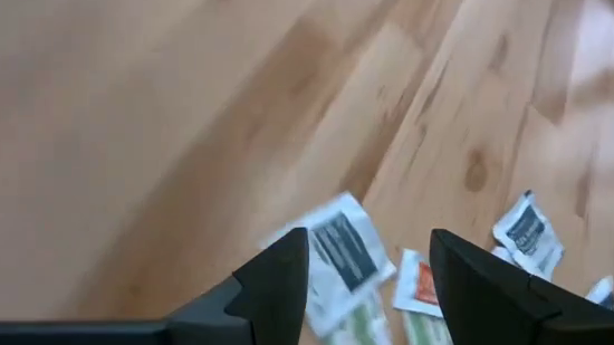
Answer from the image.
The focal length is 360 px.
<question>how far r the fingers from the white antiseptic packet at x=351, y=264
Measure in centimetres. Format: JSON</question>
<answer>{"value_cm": 7.6}</answer>
